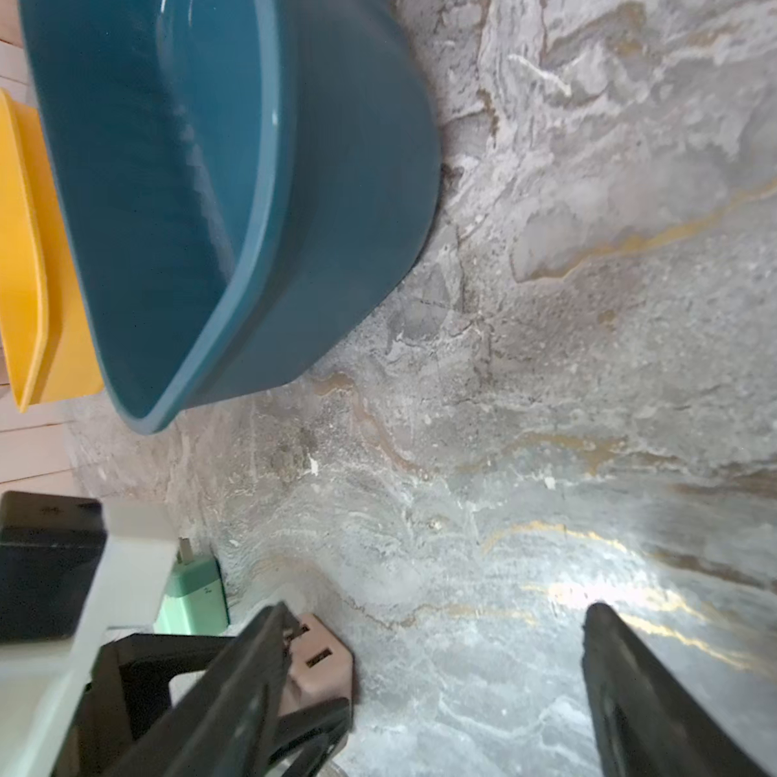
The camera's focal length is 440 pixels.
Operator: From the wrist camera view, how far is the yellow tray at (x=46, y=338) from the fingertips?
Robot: 31.5 cm
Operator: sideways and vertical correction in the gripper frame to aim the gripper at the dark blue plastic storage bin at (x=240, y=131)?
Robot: left: 10.1 cm, up: 9.6 cm
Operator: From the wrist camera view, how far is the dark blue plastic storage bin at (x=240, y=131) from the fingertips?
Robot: 22.9 cm
